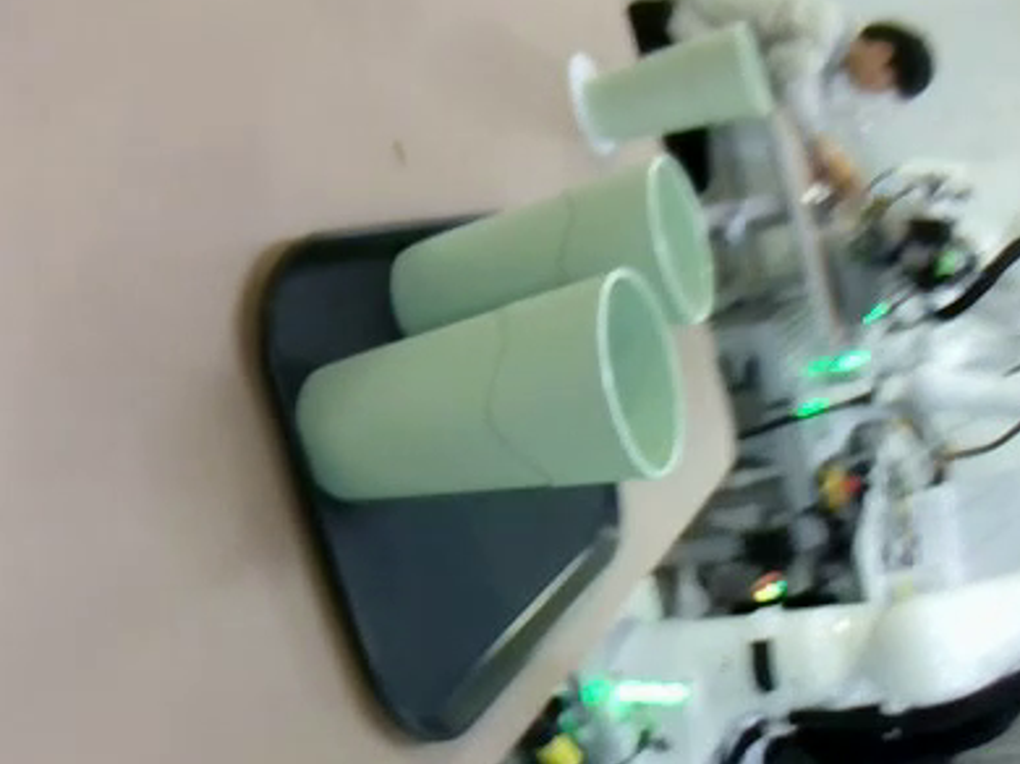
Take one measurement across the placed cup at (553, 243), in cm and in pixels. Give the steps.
Actual span: about 16.4 cm
Edges: (407, 249), (708, 238)
Span in the image = sqrt((708 - 407)^2 + (249 - 238)^2) = 301 px
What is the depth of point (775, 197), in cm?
232.6
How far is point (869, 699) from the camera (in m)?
0.906
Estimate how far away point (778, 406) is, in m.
2.349
